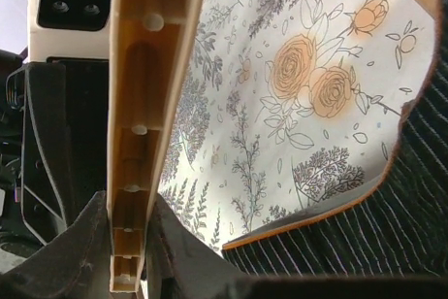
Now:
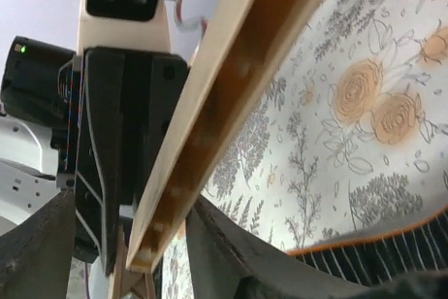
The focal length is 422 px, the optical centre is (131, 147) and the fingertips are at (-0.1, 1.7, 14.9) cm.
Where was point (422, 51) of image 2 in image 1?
[353, 24]
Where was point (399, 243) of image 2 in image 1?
[342, 221]
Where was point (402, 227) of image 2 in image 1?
[342, 206]
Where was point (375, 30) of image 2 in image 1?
[306, 5]
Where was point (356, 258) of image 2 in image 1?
[302, 240]
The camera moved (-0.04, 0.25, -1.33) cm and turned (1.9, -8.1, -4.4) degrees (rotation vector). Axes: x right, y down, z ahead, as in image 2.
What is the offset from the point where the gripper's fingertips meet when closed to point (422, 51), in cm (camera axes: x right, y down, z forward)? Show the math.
In image 1: (353, 24)
Lens distortion: small, but the point shifts too little to triangulate reliably
Estimated depth ~ 20.7 cm
Right of the camera ~ 14.4 cm
Down from the camera ~ -4.8 cm
Offset = (right, down, depth) - fingertips = (14.4, -4.8, 20.7) - (-0.1, 1.7, 14.9) = (14.5, -6.5, 5.8) cm
Would closing now pinch that exact spot? no
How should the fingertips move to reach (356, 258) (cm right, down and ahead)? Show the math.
In image 1: (302, 240)
Lens distortion: too large to triangulate
Estimated depth ~ 21.1 cm
Right of the camera = (x - centre x) * depth / focal length = (356 - 131) * 21.1 / 422 = 11.2 cm
Down from the camera = (y - centre y) * depth / focal length = (258 - 147) * 21.1 / 422 = 5.6 cm
Offset = (right, down, depth) - fingertips = (11.2, 5.6, 21.1) - (-0.1, 1.7, 14.9) = (11.3, 3.9, 6.2) cm
Would closing now pinch that exact spot? no
